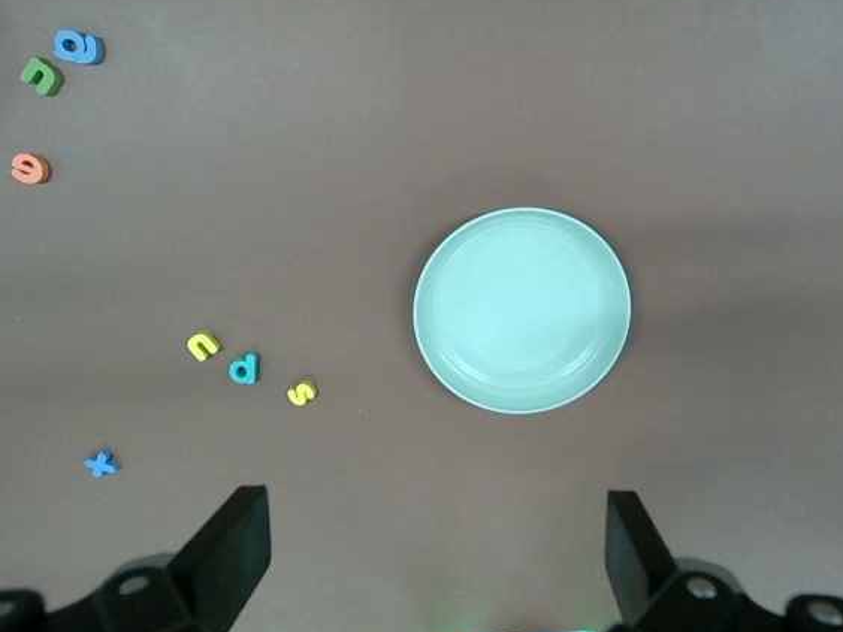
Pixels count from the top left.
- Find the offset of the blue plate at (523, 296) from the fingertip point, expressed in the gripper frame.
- 54 mm to the right, 11 mm up and 386 mm forward, relative to the hand.
